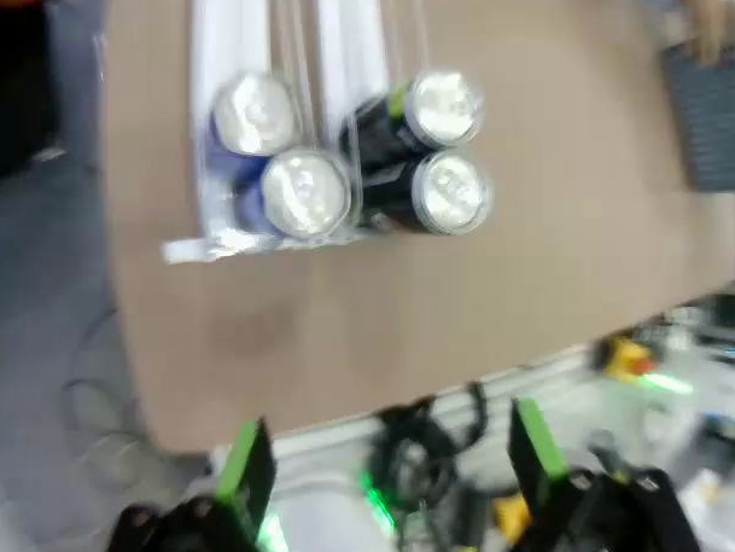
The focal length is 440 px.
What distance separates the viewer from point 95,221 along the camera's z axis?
3.490 feet

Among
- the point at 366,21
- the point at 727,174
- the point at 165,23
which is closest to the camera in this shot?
the point at 165,23

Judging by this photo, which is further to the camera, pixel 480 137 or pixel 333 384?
pixel 480 137

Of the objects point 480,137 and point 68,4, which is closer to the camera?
point 480,137

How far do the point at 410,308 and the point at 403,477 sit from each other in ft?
0.946

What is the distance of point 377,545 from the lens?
441 mm

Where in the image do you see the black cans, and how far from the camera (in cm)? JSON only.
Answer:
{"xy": [449, 187], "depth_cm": 27.5}

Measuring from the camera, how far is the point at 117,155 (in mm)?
317

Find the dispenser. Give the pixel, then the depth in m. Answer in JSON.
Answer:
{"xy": [233, 28], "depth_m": 0.342}

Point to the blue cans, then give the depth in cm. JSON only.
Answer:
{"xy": [302, 190], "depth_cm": 23.6}

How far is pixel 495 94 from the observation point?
0.464 metres

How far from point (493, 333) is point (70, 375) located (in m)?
1.171

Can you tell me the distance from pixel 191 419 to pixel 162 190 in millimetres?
202

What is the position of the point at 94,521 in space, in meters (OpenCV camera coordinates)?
(-0.890, 0.791, 1.068)

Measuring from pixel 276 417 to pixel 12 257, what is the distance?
1104 mm

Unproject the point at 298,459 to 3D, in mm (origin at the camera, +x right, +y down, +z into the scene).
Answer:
(-91, 241, 539)

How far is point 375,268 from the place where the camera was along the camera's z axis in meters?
0.417

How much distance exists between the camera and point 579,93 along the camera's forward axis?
0.524 m

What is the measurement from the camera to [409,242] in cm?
42.9

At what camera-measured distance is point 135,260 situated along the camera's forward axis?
0.332m
